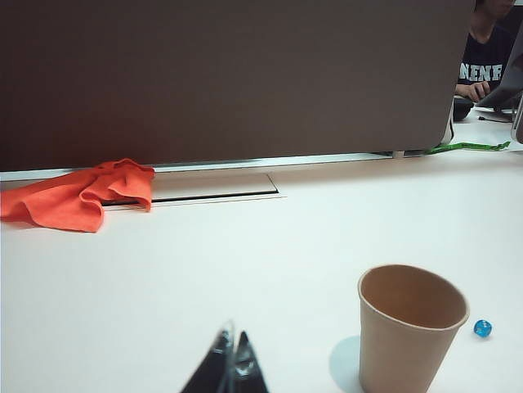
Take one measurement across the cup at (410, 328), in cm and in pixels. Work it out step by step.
Real size ~ 6.8 cm
Endpoints: (360, 328), (459, 328)
Size in the image = 459 - 360 = 99 px
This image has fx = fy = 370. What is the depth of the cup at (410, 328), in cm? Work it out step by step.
Distance = focal length * real size / size in the image = 370 * 6.8 / 99 = 25.4 cm
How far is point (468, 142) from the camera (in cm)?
97.9
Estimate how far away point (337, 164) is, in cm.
80.6
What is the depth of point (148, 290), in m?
0.415
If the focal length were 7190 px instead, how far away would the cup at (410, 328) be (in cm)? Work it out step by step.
Distance = focal length * real size / size in the image = 7190 * 6.8 / 99 = 493.9 cm
